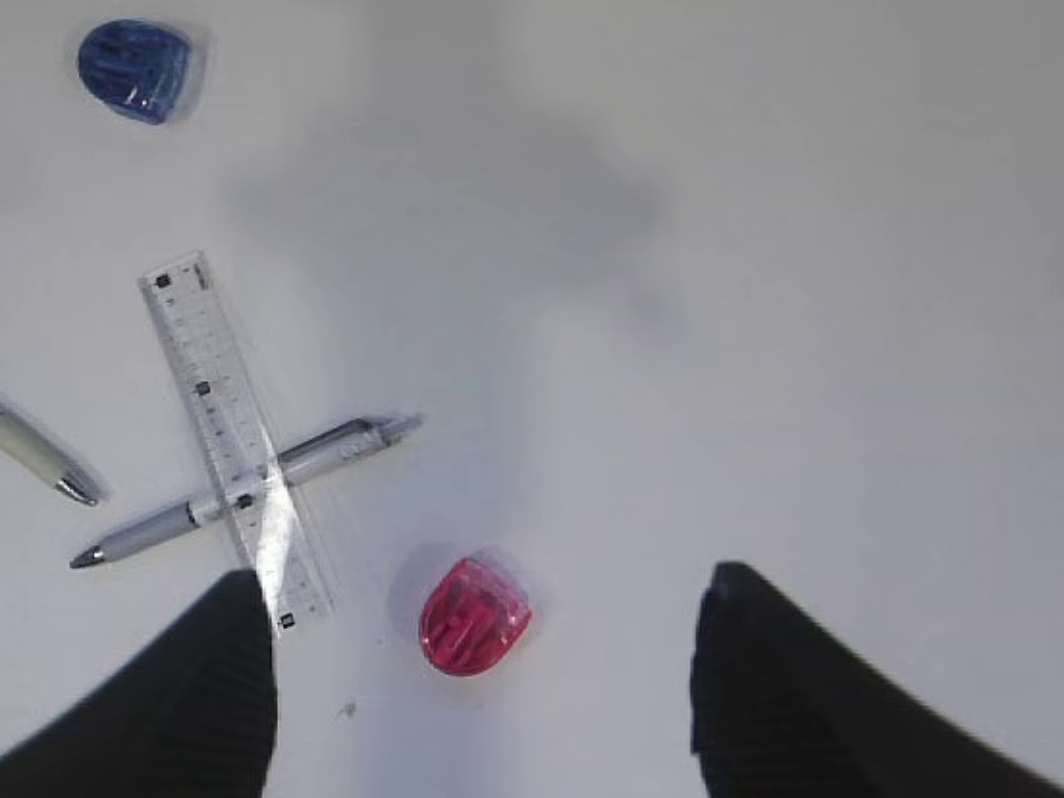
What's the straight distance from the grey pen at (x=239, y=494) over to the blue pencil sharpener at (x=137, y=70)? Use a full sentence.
The vector from the grey pen at (x=239, y=494) to the blue pencil sharpener at (x=137, y=70) has a length of 0.177 m.
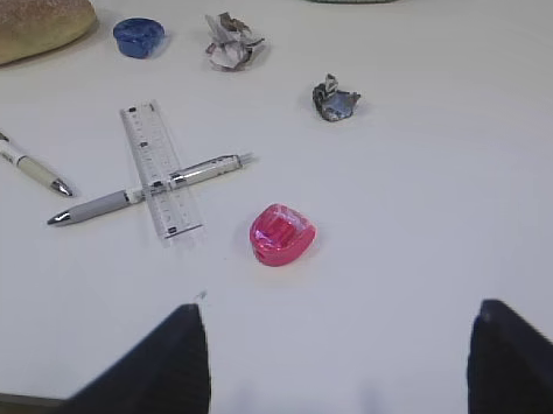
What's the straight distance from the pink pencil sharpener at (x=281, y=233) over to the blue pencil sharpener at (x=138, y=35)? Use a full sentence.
The vector from the pink pencil sharpener at (x=281, y=233) to the blue pencil sharpener at (x=138, y=35) has a length of 0.259 m.
